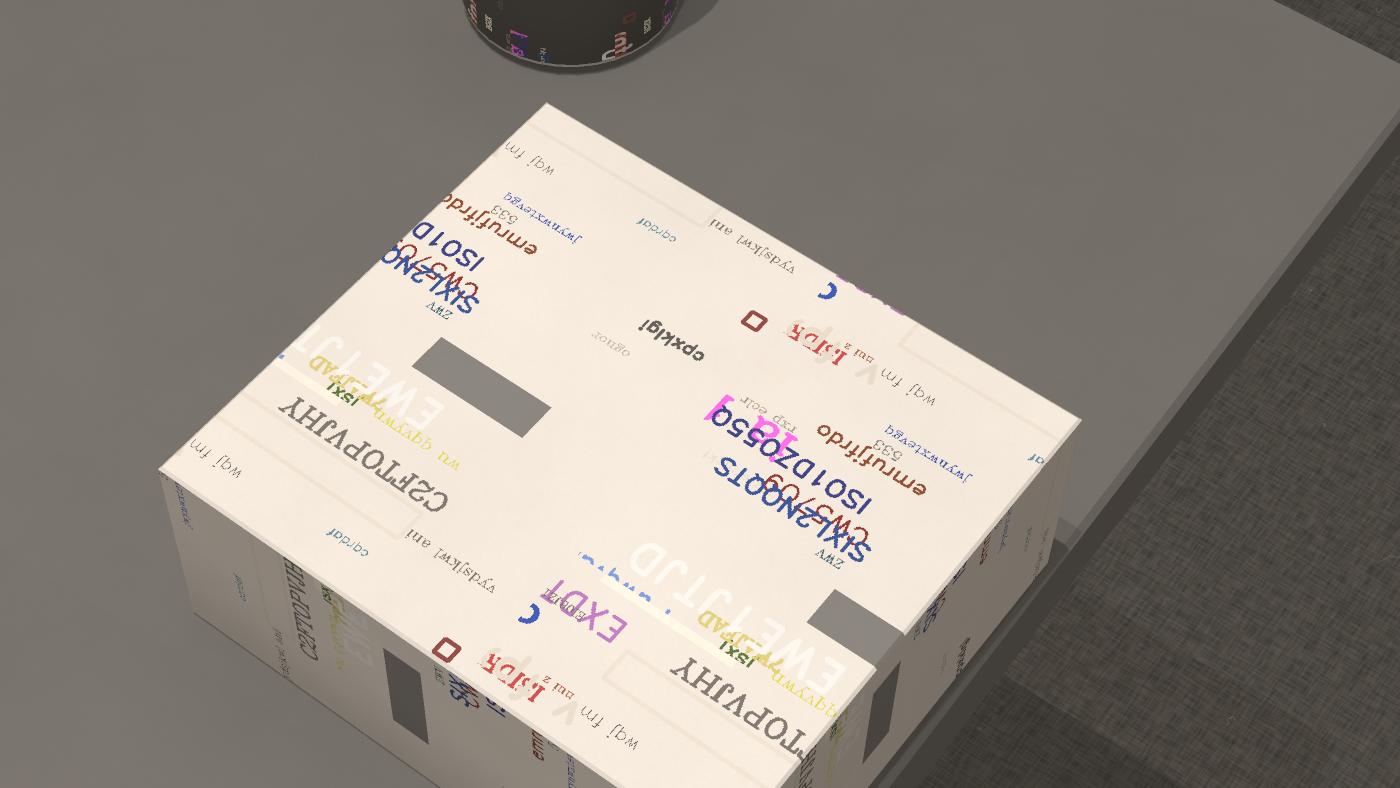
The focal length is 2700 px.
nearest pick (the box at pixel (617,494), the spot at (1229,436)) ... The box at pixel (617,494).
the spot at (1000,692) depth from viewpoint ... 61.9 inches.
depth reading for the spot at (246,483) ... 24.9 inches.
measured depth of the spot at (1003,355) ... 29.3 inches.
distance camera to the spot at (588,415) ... 25.5 inches.
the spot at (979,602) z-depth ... 26.0 inches.
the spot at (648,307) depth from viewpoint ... 26.2 inches.
